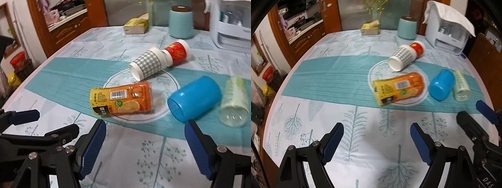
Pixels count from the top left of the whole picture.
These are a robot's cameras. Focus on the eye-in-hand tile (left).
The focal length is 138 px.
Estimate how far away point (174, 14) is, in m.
0.513
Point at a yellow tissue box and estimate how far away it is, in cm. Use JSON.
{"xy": [136, 25], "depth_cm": 61.9}
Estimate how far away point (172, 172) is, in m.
0.198
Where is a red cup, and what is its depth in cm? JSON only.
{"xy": [177, 52], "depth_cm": 39.1}
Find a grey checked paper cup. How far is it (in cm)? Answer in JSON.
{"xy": [148, 65], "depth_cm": 35.4}
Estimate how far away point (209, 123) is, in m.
0.263
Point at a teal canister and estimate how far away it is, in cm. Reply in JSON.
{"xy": [181, 23], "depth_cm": 52.2}
